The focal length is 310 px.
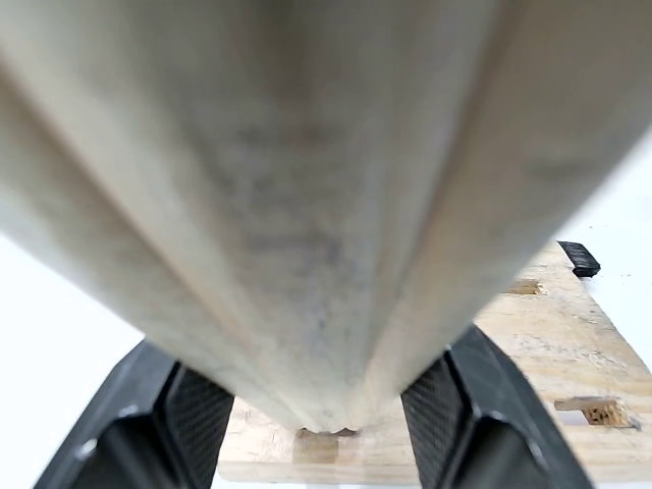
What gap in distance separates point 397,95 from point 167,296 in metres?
0.04

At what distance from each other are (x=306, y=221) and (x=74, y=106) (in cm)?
2.4

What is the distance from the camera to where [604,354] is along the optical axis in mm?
124

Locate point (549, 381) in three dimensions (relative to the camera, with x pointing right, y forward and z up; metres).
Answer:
(0.084, 0.116, -0.045)

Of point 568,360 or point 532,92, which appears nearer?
point 532,92

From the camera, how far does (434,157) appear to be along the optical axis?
0.03 m

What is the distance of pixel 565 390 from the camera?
0.11 metres

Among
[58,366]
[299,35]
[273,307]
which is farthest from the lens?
[58,366]

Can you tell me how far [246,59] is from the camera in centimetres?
2.6

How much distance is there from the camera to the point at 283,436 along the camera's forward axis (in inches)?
4.07

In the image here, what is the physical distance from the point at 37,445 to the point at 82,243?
0.565ft

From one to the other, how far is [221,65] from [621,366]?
16.8 centimetres

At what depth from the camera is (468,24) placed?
0.03m

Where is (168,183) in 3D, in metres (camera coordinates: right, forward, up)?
(-0.017, 0.033, 0.008)

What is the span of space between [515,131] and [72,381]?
21.8cm

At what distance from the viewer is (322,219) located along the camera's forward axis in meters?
0.04

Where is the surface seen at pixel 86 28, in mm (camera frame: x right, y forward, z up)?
(-19, 24, 18)

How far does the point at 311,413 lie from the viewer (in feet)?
0.27

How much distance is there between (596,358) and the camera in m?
0.12

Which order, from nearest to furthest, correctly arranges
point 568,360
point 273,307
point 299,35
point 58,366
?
point 299,35
point 273,307
point 568,360
point 58,366

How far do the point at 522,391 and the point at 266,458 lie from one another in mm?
80

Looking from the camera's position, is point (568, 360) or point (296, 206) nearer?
point (296, 206)

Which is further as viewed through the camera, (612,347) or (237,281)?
(612,347)
